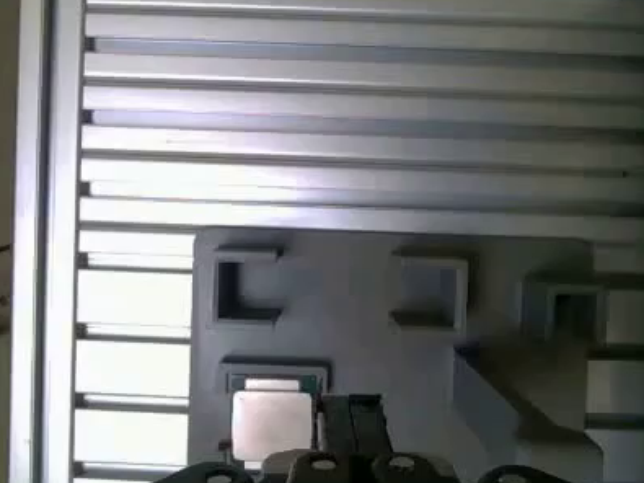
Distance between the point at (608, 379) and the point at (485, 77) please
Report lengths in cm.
18.1 centimetres or so.
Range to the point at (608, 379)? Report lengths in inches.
Approximately 14.3 inches.
